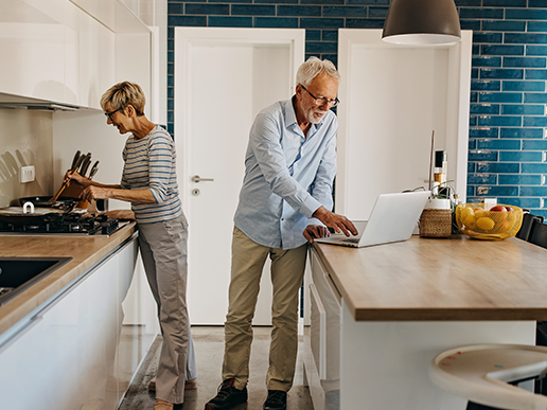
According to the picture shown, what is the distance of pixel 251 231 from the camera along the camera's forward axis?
9.54ft

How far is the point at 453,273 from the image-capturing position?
1.91 metres

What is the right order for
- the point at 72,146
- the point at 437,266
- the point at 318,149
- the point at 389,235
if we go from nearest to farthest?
the point at 437,266 → the point at 389,235 → the point at 318,149 → the point at 72,146

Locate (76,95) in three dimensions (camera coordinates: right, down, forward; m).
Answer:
(-0.96, -0.53, 2.97)

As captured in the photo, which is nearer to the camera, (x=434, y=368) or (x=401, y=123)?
(x=434, y=368)

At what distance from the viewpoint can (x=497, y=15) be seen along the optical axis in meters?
4.13

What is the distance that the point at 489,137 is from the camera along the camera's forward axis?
422cm

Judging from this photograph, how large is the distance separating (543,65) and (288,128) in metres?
2.33

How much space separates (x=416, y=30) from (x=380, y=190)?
184 centimetres

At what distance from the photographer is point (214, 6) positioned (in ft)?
13.6

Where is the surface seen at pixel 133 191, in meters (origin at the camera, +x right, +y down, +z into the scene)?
(-0.63, -0.06, 2.72)

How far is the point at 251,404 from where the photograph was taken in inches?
122

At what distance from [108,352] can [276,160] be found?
109cm

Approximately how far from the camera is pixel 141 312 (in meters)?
3.32

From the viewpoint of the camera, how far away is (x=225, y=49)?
4.31 metres

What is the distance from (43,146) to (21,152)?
1.02 ft

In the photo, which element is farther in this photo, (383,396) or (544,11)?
(544,11)

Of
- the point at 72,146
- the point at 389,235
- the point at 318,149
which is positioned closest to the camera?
the point at 389,235

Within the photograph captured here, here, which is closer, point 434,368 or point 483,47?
point 434,368

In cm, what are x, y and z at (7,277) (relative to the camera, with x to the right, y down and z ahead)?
(-93, 25, 214)

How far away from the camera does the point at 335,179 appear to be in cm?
422

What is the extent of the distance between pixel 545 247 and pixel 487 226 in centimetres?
36

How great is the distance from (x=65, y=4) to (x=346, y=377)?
211 centimetres
